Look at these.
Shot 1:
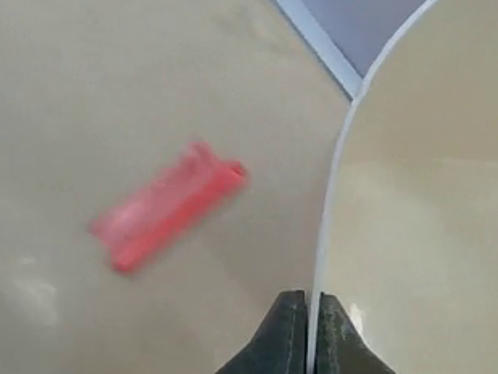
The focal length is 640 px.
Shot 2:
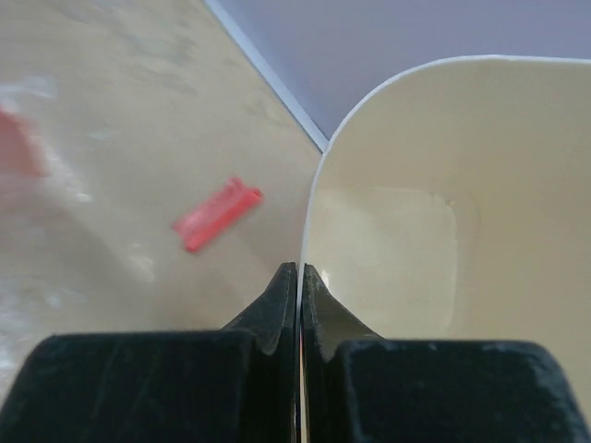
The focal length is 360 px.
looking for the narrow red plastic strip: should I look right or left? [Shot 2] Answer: Left.
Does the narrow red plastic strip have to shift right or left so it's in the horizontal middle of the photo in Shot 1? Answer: Right.
